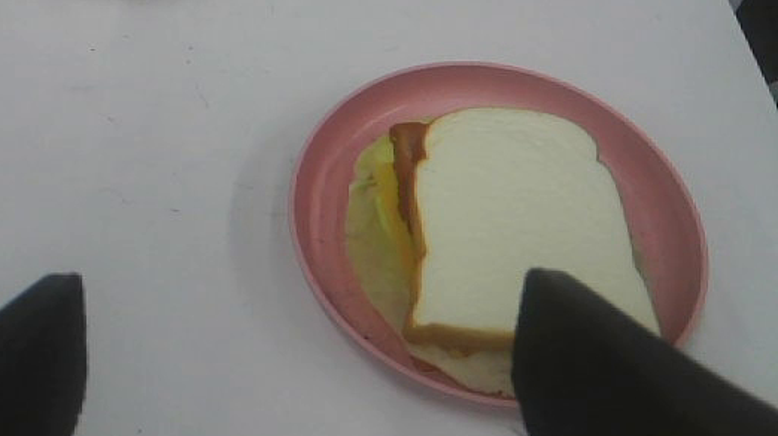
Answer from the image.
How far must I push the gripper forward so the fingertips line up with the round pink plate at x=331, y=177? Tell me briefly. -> Close to 28.6 cm.
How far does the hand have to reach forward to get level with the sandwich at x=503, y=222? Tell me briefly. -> Around 21.7 cm forward.
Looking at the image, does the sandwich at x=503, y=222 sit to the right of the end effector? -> Yes.
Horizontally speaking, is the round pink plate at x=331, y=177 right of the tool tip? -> Yes.
